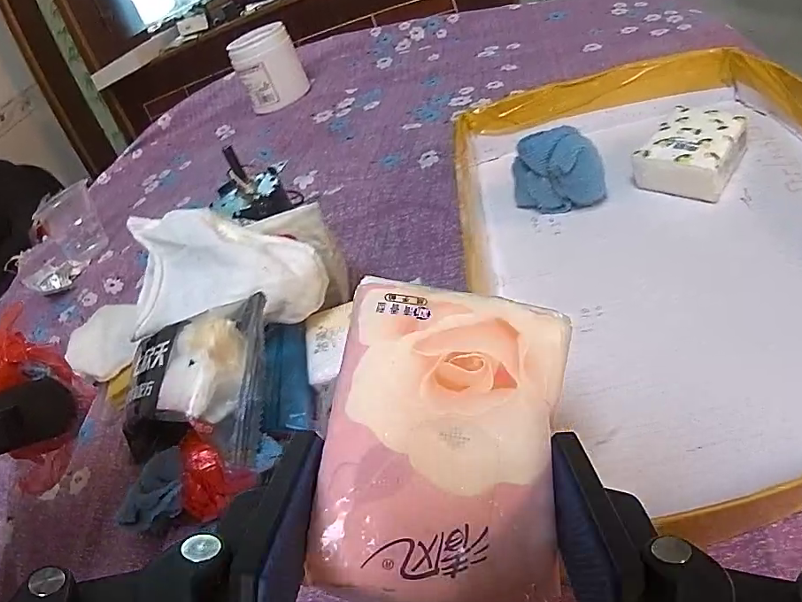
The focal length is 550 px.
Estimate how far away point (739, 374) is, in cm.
19.3
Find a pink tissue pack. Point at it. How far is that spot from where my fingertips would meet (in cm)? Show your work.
Where the fingertips would meet: at (433, 450), depth ≈ 12.9 cm
Pink tissue pack: at (435, 514), depth ≈ 10.1 cm
Forward = object depth − fingertip depth = 10.1 − 12.9 = -2.8 cm
Right of the fingertips ≈ 0.0 cm
Down from the fingertips ≈ 0.6 cm
Distance = √(forward² + right² + down²) = √((-2.8)² + 0.0² + 0.6²) = 2.9 cm
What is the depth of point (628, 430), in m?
0.195
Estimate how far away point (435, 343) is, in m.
0.123
